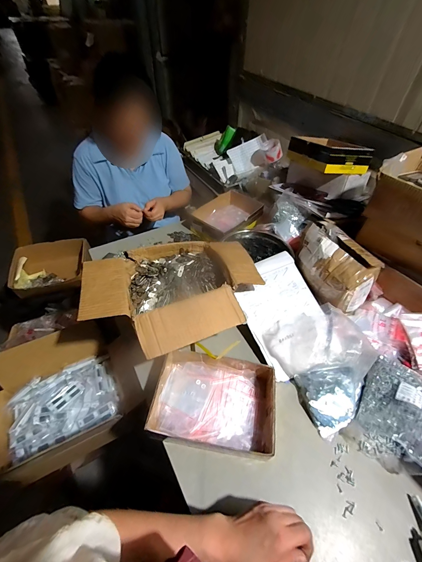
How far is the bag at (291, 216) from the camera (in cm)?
90.2
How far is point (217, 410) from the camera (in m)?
0.54
